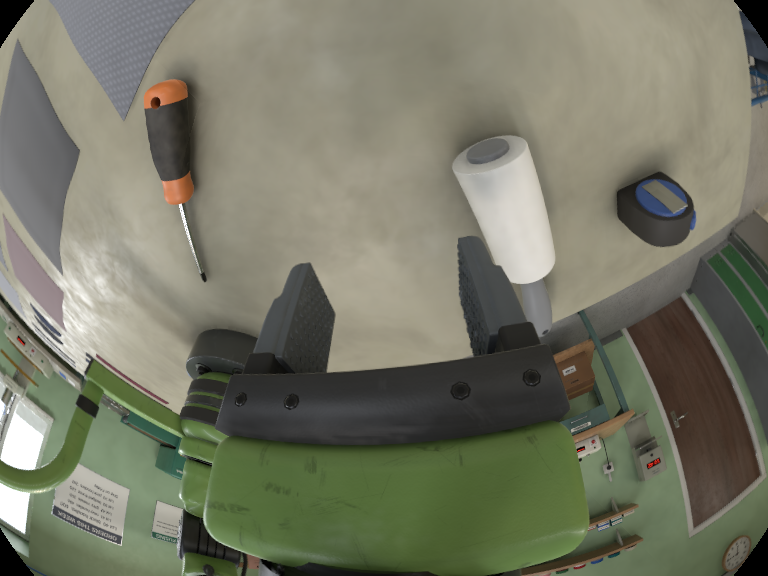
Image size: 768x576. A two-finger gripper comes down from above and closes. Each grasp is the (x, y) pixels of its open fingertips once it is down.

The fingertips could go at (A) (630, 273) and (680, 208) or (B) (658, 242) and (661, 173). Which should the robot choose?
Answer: B

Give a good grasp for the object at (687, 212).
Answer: [[634, 246], [686, 179]]

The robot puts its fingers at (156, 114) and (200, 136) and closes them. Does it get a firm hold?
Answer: Yes

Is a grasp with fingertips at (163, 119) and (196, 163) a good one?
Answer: No

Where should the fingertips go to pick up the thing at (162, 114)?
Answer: [[156, 180], [212, 128]]

